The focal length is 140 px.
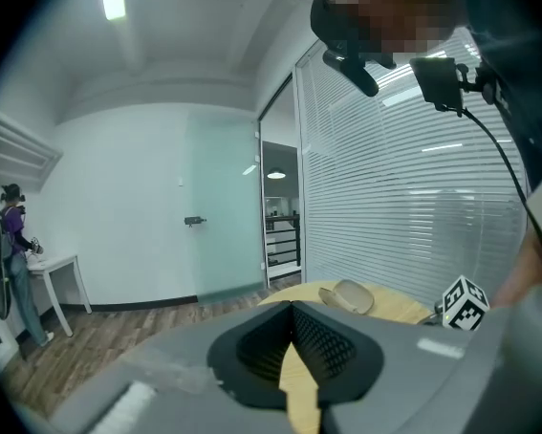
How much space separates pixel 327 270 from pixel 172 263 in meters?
1.57

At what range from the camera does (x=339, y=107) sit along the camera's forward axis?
66.6 centimetres

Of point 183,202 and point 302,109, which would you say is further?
point 183,202

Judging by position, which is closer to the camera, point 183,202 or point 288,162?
point 183,202

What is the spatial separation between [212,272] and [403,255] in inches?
68.65

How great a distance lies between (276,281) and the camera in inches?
82.33

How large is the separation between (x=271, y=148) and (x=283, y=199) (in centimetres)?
83.1

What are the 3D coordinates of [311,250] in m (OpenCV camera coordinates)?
(0.275, 0.234, 0.948)

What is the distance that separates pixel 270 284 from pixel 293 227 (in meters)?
0.98

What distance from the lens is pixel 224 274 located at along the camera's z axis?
1.62 m

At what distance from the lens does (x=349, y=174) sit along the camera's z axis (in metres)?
0.67

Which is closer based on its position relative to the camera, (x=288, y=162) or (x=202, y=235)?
(x=202, y=235)

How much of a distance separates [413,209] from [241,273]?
175.6 cm

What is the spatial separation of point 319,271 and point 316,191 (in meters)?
0.53

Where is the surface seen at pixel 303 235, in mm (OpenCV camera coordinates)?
(231, 133, 1002)

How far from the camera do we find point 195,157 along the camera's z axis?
149.2cm

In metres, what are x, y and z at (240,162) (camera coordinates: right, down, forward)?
(-0.372, -0.649, 1.683)

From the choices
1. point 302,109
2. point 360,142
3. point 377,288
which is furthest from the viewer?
point 302,109

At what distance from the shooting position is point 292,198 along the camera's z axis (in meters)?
2.40

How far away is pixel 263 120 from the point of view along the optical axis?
1726mm

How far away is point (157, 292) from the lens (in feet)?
4.36

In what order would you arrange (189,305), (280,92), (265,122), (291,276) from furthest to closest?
1. (291,276)
2. (265,122)
3. (189,305)
4. (280,92)

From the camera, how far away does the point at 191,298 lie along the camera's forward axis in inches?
57.96
